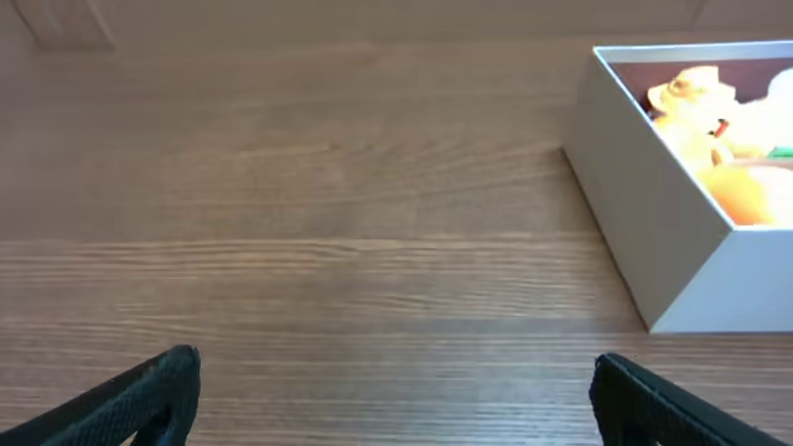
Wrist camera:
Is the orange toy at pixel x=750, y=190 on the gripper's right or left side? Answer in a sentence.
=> The orange toy at pixel x=750, y=190 is positioned to the gripper's right.
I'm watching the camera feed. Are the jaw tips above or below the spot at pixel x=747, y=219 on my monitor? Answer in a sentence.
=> The jaw tips appear below the spot at pixel x=747, y=219 in the camera image.
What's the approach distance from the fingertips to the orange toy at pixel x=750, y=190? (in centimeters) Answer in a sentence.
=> The along-axis distance from the fingertips to the orange toy at pixel x=750, y=190 works out to 14.2 cm.
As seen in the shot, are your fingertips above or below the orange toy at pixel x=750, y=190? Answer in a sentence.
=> In the shot, the fingertips are below the orange toy at pixel x=750, y=190.
